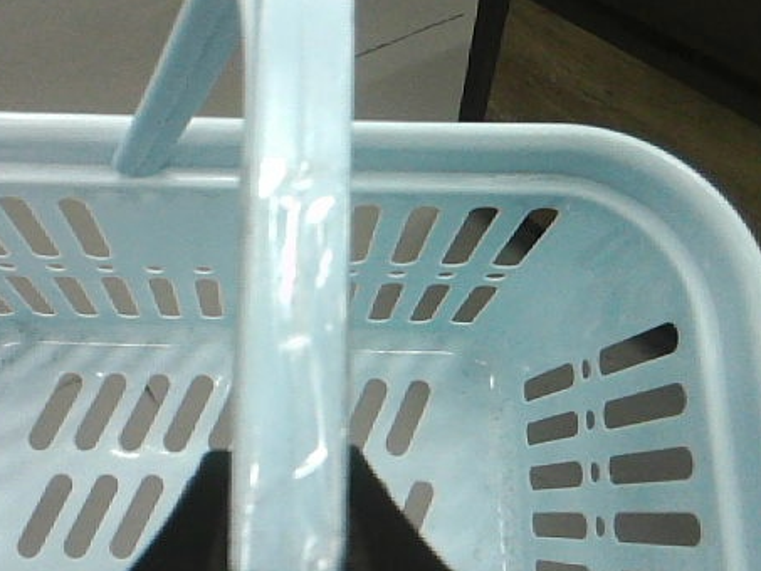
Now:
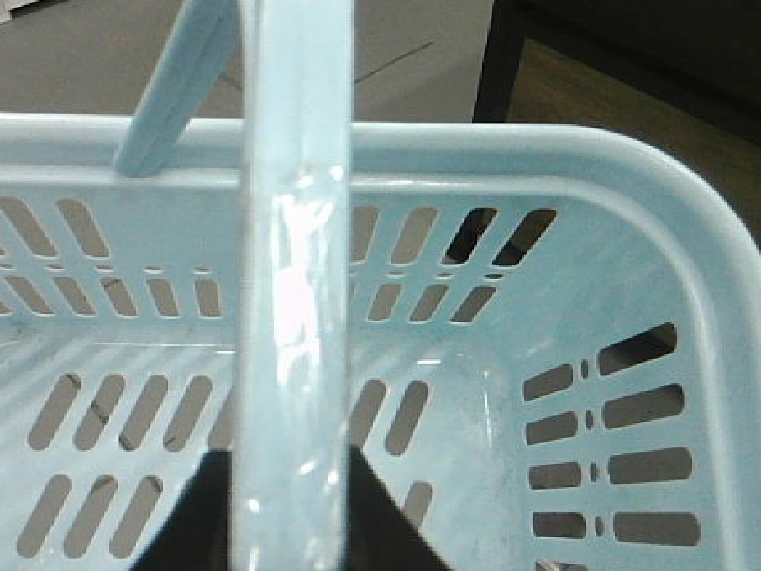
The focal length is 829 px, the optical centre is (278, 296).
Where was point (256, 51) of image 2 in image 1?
moved
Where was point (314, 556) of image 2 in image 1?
moved
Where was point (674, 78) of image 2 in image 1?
[633, 33]
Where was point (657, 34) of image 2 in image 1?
out of view
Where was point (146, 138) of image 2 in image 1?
moved
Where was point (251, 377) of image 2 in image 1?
moved
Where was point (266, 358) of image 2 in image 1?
moved
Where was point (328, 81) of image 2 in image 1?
moved
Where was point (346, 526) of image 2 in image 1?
on the gripper
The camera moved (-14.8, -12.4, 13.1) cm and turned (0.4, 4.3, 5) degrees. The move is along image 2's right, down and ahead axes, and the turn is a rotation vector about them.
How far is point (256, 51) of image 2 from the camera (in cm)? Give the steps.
In image 1: it moved, so can't triangulate
Depth by eye ~ 11.2 cm
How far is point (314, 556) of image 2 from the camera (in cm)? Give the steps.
In image 1: it moved, so can't triangulate
Depth by eye ~ 9.4 cm
